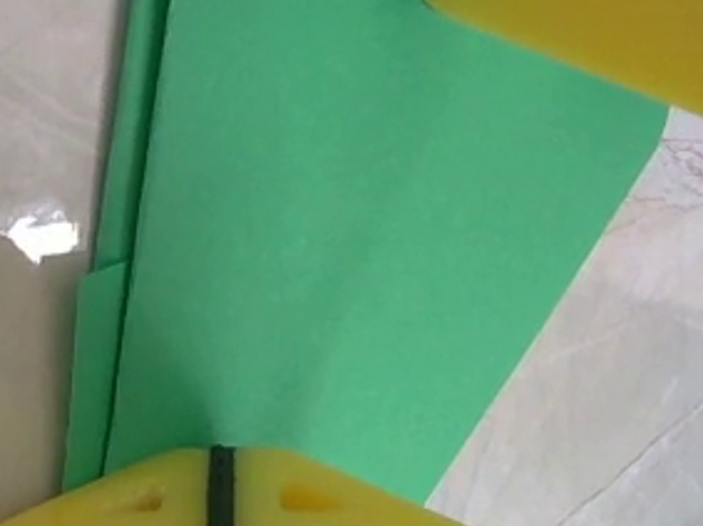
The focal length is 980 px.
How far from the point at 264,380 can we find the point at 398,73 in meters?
0.033

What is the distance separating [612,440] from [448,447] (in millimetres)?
51

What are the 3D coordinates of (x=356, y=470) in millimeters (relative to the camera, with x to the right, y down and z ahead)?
(0, 23, 115)

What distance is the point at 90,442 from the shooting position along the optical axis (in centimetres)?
8.3

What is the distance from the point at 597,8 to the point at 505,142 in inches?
1.64

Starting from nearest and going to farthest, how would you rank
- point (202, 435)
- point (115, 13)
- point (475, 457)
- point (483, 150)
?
point (115, 13), point (202, 435), point (483, 150), point (475, 457)

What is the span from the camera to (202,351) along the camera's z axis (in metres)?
0.089

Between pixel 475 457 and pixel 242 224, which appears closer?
pixel 242 224

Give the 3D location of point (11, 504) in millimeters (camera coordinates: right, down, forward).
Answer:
(-28, 20, 80)

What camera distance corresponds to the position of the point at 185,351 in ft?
0.285

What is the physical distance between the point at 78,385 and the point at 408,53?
4.6 cm

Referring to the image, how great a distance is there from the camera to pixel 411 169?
0.343 feet

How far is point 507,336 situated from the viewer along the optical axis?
13.2 centimetres

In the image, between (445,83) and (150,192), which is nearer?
(150,192)

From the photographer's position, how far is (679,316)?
0.178m

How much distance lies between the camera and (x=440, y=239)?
0.113 m

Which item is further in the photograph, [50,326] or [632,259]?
[632,259]

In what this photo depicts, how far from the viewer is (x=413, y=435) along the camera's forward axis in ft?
0.400

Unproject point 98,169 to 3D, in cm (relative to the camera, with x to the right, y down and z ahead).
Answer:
(-2.0, -0.7, 7.6)

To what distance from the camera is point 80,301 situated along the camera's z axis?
0.253 feet

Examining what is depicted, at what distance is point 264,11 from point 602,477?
0.384 ft

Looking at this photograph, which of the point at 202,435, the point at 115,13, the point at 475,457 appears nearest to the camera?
the point at 115,13

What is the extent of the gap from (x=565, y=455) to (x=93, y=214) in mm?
103
